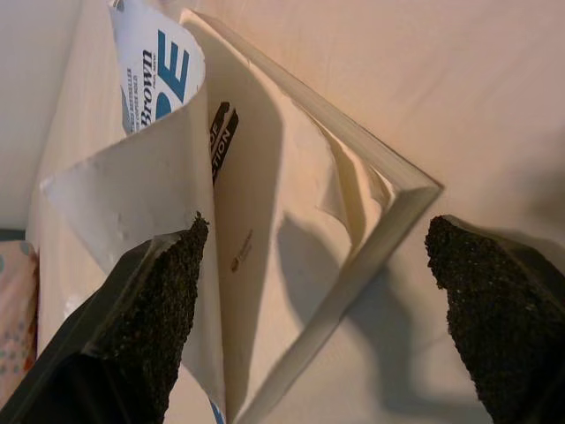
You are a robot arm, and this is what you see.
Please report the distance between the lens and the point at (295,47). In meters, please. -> 0.150
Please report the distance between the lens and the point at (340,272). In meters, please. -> 0.097
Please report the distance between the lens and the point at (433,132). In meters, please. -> 0.101
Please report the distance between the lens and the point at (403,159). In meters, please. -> 0.108
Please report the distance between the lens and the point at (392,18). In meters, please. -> 0.111
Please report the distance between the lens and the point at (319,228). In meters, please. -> 0.103
